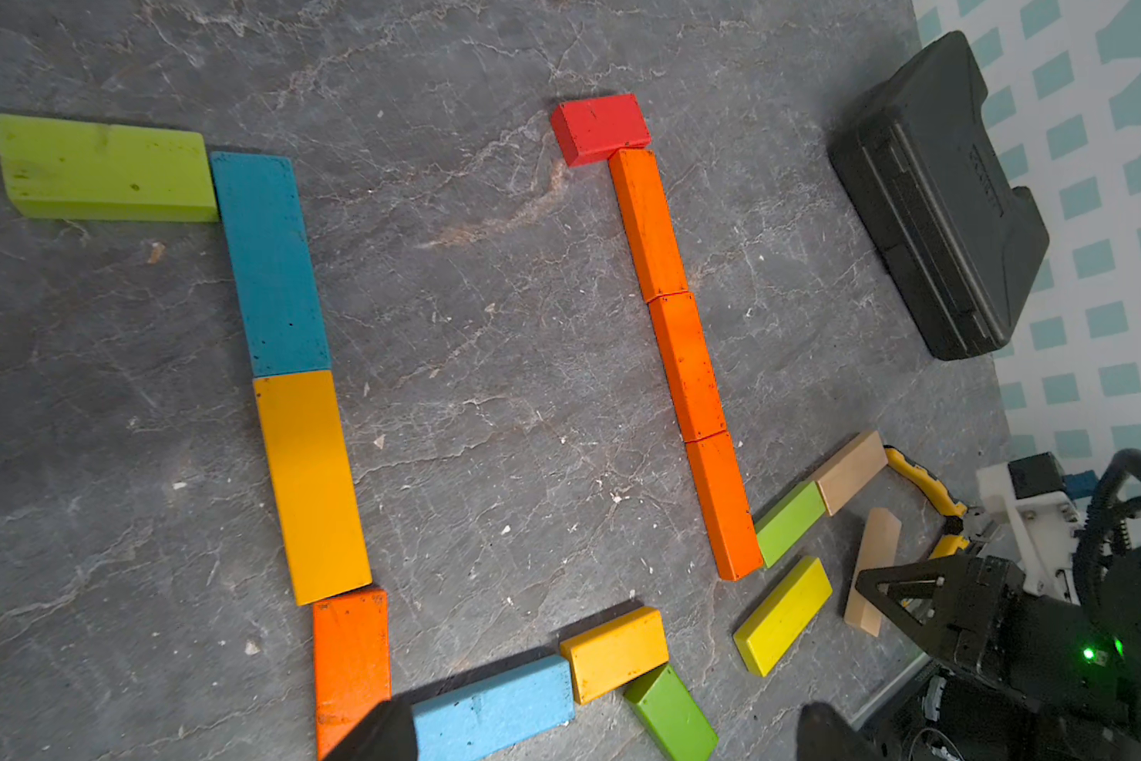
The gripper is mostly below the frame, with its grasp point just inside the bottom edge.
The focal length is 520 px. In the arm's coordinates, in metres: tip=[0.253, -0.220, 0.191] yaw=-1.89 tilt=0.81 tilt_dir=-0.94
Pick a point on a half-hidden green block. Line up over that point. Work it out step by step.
Half-hidden green block: at (79, 169)
Spot straight below the gripper: (408, 608)
Offset right in the picture ≈ -0.128 m
Offset up in the picture ≈ 0.159 m
Picture right, in the arm's axes = (cos(yaw), sin(yaw)) = (cos(-1.89), sin(-1.89)) = (-0.314, -0.949)
Picture up, in the arm's axes = (-sin(yaw), cos(yaw)) = (0.949, -0.314)
Move = offset right × picture right + offset up × picture up = -0.128 × (-0.314, -0.949) + 0.159 × (0.949, -0.314) = (0.191, 0.072) m
Target = tip + move = (0.253, -0.220) + (0.191, 0.072) = (0.444, -0.148) m
Length of the move = √(0.191² + 0.072²) = 0.204 m
Lined up before the move (within 0.02 m)? 0.204 ≥ 0.02, so no
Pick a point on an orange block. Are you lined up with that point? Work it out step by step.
Orange block: at (351, 618)
Spot straight below the gripper: (408, 608)
Offset right in the picture ≈ -0.026 m
Offset up in the picture ≈ 0.000 m
Picture right, in the arm's axes = (cos(yaw), sin(yaw)) = (cos(-1.89), sin(-1.89)) = (-0.314, -0.949)
Picture up, in the arm's axes = (-sin(yaw), cos(yaw)) = (0.949, -0.314)
Move = offset right × picture right + offset up × picture up = -0.026 × (-0.314, -0.949) + 0.000 × (0.949, -0.314) = (0.008, 0.025) m
Target = tip + move = (0.253, -0.220) + (0.008, 0.025) = (0.261, -0.195) m
Length of the move = √(0.008² + 0.025²) = 0.026 m
Lined up (within 0.02 m)? 0.026 ≥ 0.02, so no
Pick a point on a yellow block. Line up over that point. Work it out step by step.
Yellow block: at (294, 400)
Spot straight below the gripper: (408, 608)
Offset right in the picture ≈ -0.054 m
Offset up in the picture ≈ 0.086 m
Picture right, in the arm's axes = (cos(yaw), sin(yaw)) = (cos(-1.89), sin(-1.89)) = (-0.314, -0.949)
Picture up, in the arm's axes = (-sin(yaw), cos(yaw)) = (0.949, -0.314)
Move = offset right × picture right + offset up × picture up = -0.054 × (-0.314, -0.949) + 0.086 × (0.949, -0.314) = (0.099, 0.024) m
Target = tip + move = (0.253, -0.220) + (0.099, 0.024) = (0.352, -0.196) m
Length of the move = √(0.099² + 0.024²) = 0.102 m
Lined up before the move (within 0.02 m)? 0.102 ≥ 0.02, so no
